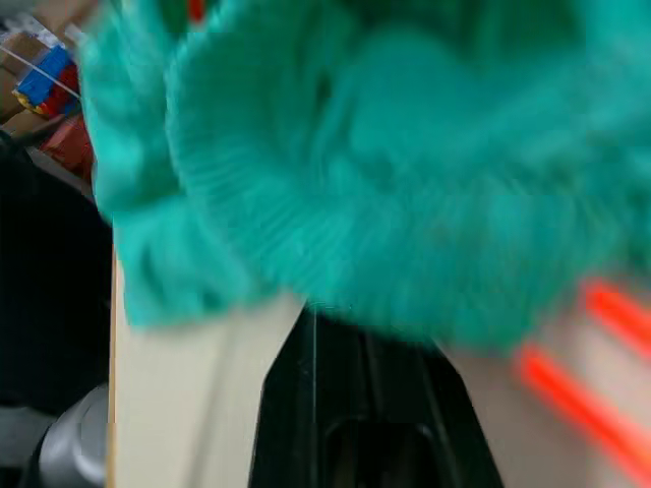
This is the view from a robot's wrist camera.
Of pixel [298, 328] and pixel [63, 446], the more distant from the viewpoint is pixel [63, 446].
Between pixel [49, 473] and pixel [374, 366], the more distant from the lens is pixel [49, 473].
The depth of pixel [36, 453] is 0.319 m.
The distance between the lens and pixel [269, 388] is 0.062 m.
